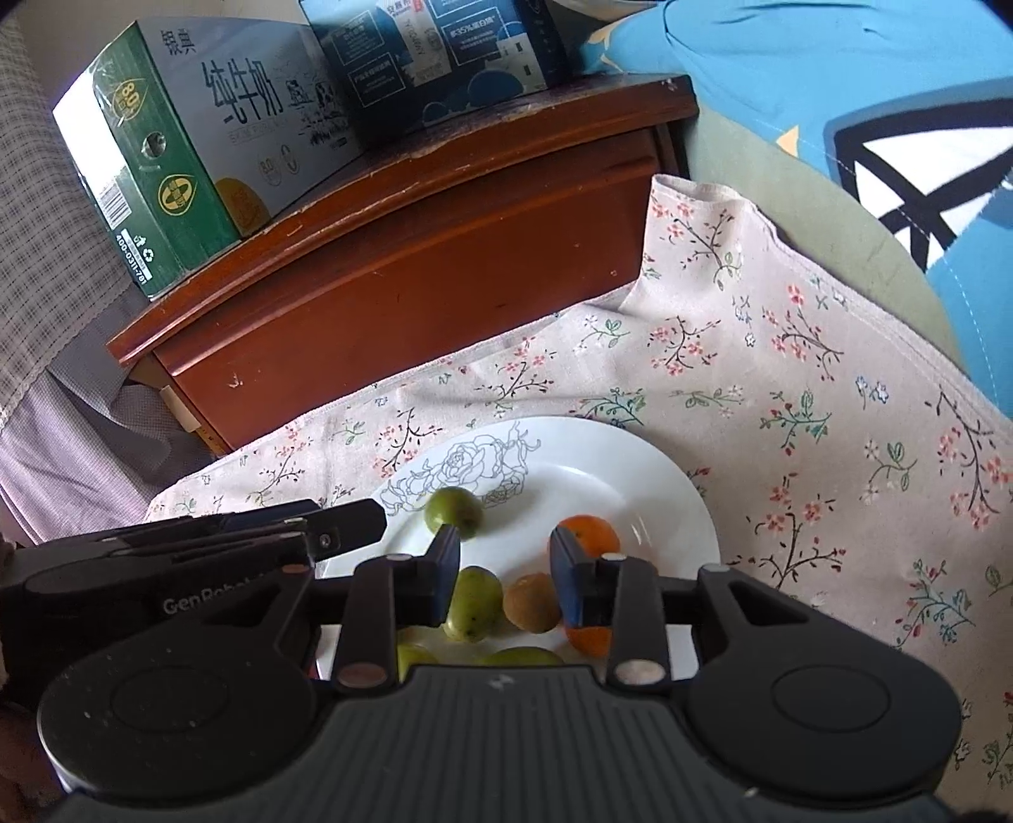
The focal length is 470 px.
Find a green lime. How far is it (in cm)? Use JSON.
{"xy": [453, 509], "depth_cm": 23.2}
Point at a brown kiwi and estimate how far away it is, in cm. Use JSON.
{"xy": [532, 601], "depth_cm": 18.8}
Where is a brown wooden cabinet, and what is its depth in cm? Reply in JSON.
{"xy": [405, 252], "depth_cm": 30.8}
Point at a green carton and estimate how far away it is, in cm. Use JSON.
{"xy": [184, 146], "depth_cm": 21.9}
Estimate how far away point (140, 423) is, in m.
0.482
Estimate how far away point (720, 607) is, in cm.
7.0
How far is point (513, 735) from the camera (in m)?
0.046
